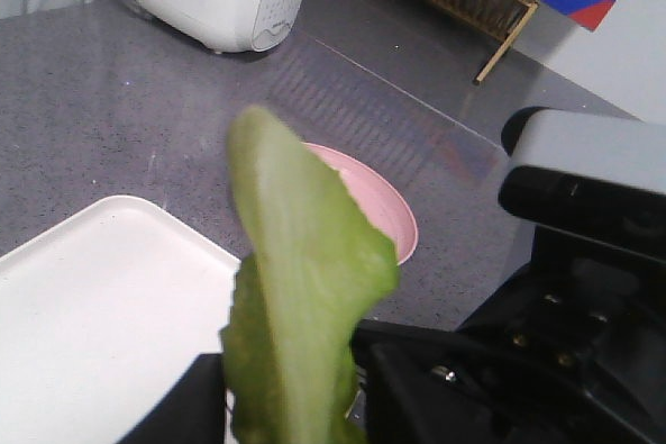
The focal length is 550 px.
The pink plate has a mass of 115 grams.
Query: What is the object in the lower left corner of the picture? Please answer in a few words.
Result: A white tray
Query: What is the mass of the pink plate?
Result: The mass of the pink plate is 115 grams.
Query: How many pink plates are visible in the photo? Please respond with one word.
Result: One
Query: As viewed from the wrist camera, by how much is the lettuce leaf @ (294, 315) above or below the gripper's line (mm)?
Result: That's 23 mm up, gripper frame.
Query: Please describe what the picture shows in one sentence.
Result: A black robotic gripper holds a green leaf above a dark grey speckled surface on which a white tray, a pink plate and a white appliance are placed.
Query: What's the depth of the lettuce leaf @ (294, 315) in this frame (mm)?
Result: The depth is 102 mm.
